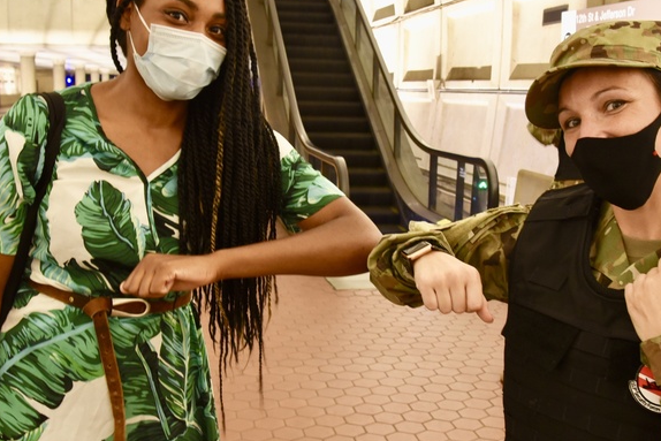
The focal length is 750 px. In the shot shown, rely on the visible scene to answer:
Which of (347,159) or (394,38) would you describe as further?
(394,38)

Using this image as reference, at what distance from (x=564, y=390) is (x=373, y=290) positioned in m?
5.56

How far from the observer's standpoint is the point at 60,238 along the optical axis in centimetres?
131

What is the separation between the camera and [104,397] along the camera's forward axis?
1.36 m

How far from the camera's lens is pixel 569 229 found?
1356 mm

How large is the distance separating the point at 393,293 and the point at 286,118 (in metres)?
8.43

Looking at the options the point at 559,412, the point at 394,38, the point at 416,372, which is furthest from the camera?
the point at 394,38

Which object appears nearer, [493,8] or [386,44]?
[493,8]

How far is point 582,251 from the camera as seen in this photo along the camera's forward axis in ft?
4.29

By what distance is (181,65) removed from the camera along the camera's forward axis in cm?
140

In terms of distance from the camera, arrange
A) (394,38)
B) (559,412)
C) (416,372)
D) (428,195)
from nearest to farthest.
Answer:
(559,412), (416,372), (428,195), (394,38)

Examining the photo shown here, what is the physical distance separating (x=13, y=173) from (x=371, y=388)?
3480 mm

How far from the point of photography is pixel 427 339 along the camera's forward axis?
545 centimetres

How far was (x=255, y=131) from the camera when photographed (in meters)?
1.52

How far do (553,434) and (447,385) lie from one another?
11.0 ft

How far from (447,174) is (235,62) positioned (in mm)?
7014

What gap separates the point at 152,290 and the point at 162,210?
0.72ft

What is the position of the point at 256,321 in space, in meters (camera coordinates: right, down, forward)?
(-0.16, 0.22, 1.63)

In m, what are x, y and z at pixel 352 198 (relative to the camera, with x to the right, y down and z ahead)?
(0.26, -0.24, 8.40)

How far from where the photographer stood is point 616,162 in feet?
3.90

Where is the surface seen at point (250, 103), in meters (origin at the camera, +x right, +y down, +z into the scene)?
(-0.16, -0.24, 1.55)

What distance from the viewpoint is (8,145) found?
1297 millimetres

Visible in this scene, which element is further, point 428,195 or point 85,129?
point 428,195
